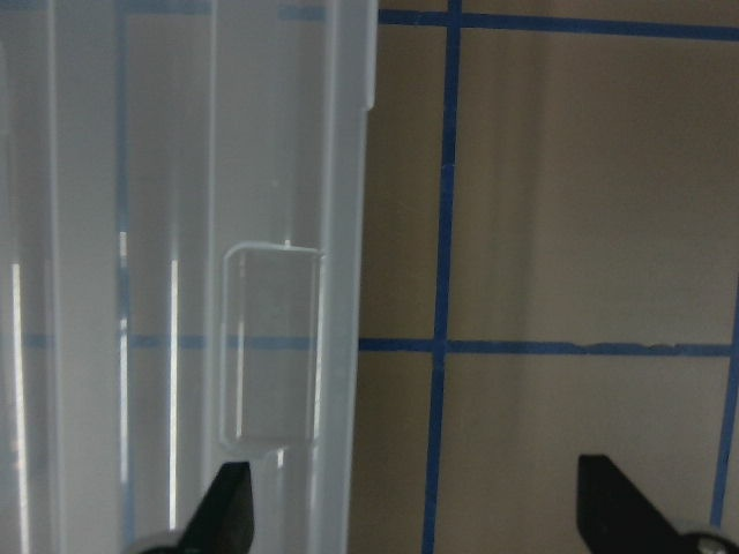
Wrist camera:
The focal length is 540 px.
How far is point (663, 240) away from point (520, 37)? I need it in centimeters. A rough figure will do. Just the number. 19
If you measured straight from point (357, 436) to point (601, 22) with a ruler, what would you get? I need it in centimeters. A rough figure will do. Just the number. 36
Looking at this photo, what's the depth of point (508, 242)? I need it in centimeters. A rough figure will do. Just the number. 41
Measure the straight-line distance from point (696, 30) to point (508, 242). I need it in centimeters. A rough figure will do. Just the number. 21
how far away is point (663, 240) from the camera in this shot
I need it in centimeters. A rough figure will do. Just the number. 42
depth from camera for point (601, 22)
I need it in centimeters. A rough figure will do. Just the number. 39
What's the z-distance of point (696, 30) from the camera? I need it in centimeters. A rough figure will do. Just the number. 40
